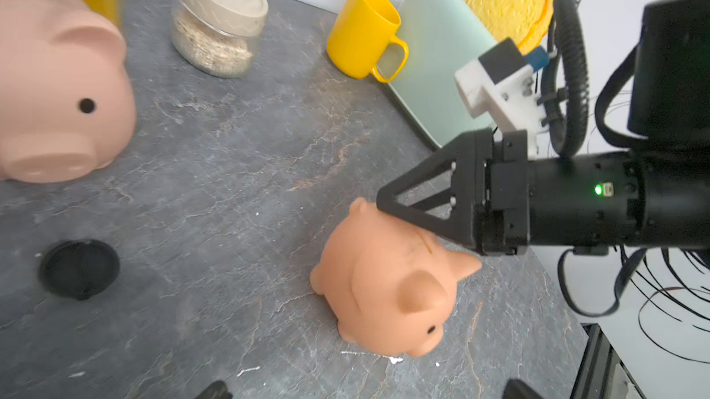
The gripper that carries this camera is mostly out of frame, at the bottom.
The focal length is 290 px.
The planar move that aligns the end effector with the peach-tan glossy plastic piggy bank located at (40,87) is 15.6cm left and 7.8cm up.
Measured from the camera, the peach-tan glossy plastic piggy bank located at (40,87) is 14.0cm away.
